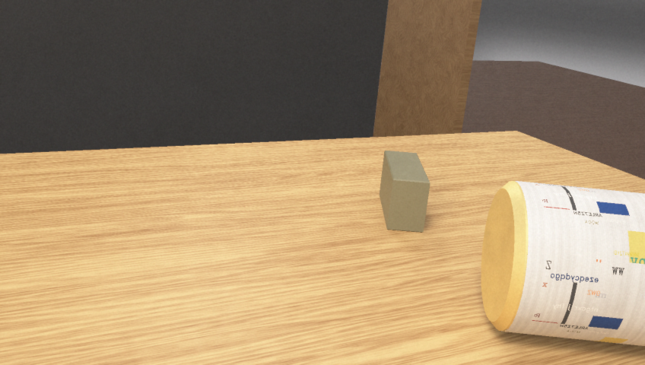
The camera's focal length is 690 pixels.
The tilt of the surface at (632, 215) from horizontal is 28 degrees.
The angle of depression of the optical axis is 18 degrees.
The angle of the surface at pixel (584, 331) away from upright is 36 degrees.
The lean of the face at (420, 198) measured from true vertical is 0 degrees.
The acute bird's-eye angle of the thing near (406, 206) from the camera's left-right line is 90 degrees.
